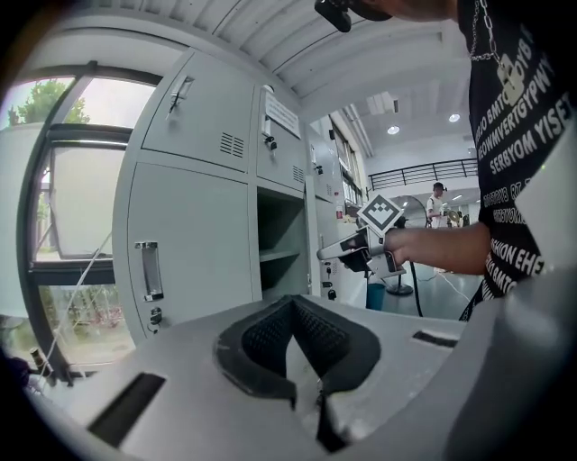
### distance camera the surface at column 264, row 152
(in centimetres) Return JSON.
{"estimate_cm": 40.6}

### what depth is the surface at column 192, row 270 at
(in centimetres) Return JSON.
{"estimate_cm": 23.5}

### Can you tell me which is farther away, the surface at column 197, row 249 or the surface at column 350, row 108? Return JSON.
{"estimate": "surface at column 350, row 108"}

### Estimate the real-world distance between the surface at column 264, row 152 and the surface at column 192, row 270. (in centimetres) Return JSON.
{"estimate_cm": 39.3}

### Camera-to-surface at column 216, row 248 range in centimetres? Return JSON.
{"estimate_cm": 27.9}

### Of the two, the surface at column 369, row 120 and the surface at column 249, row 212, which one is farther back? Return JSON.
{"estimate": "surface at column 369, row 120"}

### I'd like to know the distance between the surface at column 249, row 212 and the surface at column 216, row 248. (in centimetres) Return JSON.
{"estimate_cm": 12.5}

